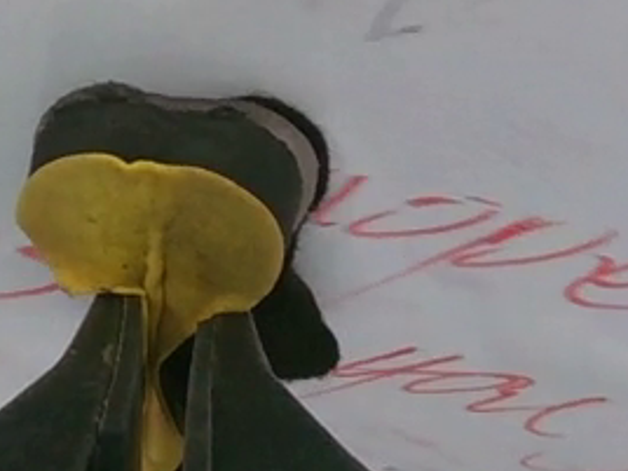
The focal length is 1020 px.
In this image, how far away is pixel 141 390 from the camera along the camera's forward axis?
3.86 inches

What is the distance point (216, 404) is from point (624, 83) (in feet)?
0.237

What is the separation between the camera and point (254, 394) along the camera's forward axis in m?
0.098

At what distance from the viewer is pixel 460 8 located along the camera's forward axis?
124 mm

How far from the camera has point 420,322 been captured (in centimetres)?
17.8

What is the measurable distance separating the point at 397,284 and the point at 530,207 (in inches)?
1.03

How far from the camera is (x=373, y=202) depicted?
15.1 cm

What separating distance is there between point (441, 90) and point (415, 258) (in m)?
0.037

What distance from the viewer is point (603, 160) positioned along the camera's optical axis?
0.147 meters

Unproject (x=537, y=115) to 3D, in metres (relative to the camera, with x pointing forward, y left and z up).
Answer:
(0.139, -0.030, 0.016)

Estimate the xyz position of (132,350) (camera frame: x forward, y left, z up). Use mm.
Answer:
(109, 20, -12)

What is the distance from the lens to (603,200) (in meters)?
0.154

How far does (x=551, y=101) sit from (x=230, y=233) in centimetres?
4.7

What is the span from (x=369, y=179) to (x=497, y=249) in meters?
0.028

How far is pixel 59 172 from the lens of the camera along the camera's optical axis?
12.4 cm

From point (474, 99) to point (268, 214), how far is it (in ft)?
0.110

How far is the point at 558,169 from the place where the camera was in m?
0.148

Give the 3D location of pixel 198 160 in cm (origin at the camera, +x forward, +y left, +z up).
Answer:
(12.3, 1.4, 0.9)
